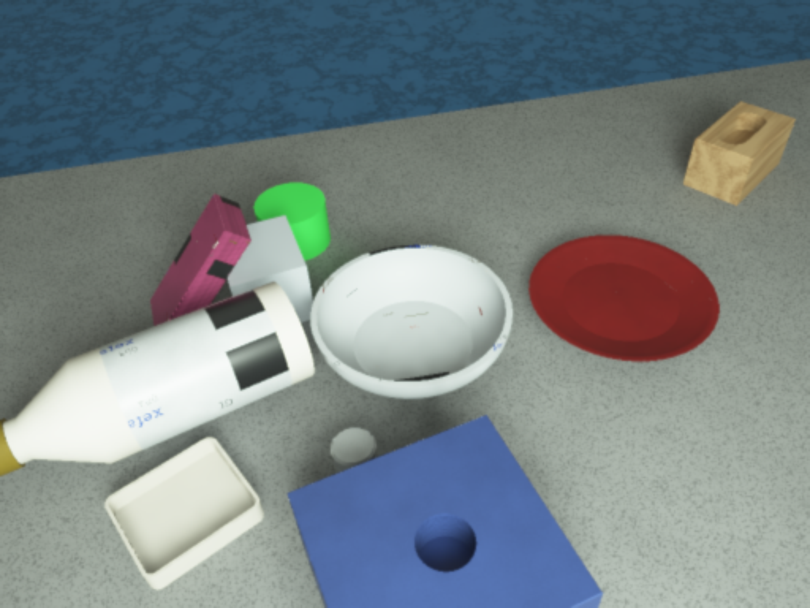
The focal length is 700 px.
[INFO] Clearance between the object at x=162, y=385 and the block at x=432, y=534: 93mm
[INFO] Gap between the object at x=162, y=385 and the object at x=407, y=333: 7mm
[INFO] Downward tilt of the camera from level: 44 degrees
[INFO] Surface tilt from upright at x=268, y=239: 90 degrees
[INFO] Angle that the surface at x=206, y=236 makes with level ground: 49 degrees
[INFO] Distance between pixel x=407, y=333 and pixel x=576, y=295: 128mm
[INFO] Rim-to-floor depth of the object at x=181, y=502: 12mm
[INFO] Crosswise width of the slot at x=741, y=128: 24mm
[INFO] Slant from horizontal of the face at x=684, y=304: 15 degrees
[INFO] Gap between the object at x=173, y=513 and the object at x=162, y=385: 10mm
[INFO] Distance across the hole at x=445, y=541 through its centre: 28mm
